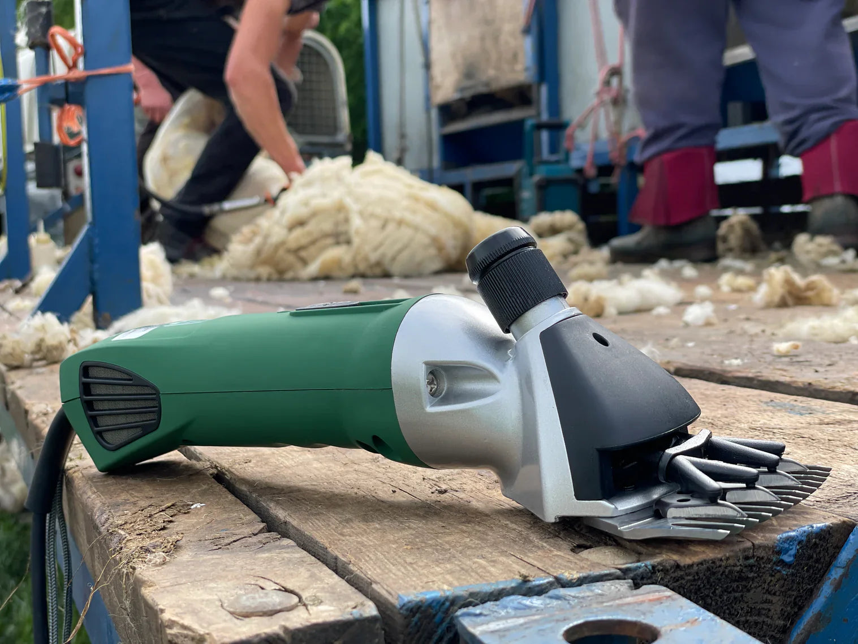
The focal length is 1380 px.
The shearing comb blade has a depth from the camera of 0.459 m.
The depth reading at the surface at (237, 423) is 0.505 m.
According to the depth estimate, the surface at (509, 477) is 0.479 m from the camera.
